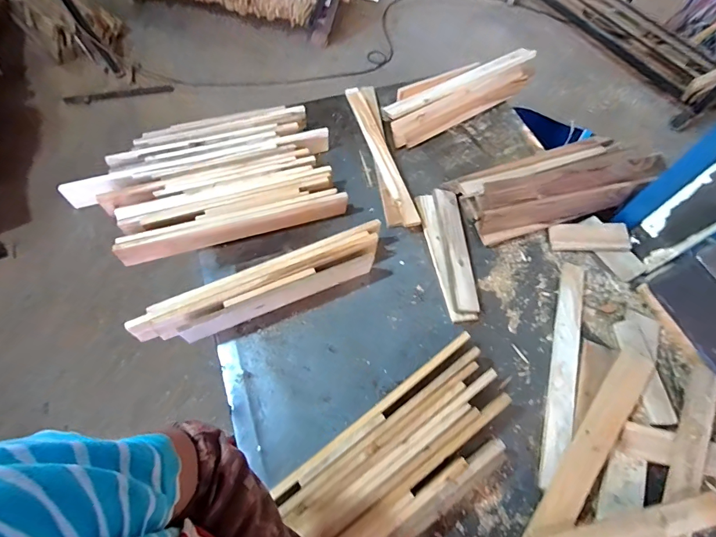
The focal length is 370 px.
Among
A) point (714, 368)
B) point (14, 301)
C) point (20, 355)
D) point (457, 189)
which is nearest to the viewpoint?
point (714, 368)

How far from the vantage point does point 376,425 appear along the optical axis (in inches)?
26.62

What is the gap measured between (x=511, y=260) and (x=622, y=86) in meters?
2.042

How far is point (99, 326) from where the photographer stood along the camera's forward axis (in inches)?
54.50

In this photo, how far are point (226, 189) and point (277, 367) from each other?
1.394ft

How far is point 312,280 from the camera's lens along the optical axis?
0.807 meters

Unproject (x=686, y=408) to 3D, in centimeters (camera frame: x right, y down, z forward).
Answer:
(64.7, 27.7, 73.9)

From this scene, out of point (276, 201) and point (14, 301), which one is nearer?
point (276, 201)

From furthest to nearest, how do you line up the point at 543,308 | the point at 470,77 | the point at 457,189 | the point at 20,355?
the point at 20,355 > the point at 470,77 > the point at 457,189 > the point at 543,308

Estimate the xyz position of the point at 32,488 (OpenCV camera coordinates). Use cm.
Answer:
(-14.6, 9.8, 16.8)

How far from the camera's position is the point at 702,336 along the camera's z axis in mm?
666

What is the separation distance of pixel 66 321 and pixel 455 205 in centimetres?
142.2

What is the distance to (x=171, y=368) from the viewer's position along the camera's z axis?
1372 mm

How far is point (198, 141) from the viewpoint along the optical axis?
0.947 meters

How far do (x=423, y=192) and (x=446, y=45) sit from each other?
1.762 meters

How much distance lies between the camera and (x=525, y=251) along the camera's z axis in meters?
0.925

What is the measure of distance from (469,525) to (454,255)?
1.750 feet

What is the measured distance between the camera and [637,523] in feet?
2.054

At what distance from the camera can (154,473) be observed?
0.798ft

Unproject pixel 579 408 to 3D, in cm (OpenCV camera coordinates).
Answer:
(43.4, 27.4, 73.4)

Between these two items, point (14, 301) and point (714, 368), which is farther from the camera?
point (14, 301)

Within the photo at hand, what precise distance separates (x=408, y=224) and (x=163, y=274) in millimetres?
1160

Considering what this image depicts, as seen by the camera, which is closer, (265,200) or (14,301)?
(265,200)
